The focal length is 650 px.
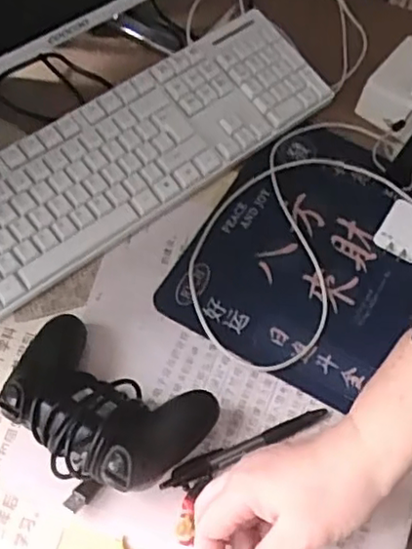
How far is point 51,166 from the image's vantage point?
56.6 cm

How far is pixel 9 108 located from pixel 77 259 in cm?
17.5

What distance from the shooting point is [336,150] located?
658mm

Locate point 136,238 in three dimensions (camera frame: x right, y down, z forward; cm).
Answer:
(-6.2, -3.1, 57.5)

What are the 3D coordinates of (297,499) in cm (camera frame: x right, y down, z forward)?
(5.3, 13.1, 36.7)

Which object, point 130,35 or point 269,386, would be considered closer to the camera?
point 269,386

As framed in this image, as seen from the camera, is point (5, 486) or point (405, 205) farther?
point (405, 205)

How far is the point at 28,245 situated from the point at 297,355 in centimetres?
23.9

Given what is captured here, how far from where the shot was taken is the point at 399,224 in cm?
58.9

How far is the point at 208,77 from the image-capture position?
0.63 m

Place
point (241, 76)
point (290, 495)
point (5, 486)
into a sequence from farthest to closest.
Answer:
1. point (241, 76)
2. point (5, 486)
3. point (290, 495)

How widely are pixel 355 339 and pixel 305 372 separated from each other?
0.06 m

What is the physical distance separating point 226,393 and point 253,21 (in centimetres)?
37.4

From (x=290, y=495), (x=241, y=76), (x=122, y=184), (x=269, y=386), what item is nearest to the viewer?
(x=290, y=495)

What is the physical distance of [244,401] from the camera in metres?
0.51

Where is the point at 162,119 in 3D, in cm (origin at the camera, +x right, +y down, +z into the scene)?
(-4.0, -14.0, 60.0)

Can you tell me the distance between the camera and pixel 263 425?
501 millimetres

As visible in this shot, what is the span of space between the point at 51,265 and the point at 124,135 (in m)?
0.14

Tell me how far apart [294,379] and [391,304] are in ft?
0.38

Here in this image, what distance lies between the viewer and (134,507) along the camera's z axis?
45.4cm

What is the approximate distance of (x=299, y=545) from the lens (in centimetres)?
36.4

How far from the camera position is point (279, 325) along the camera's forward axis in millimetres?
548

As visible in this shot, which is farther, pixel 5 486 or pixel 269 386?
pixel 269 386
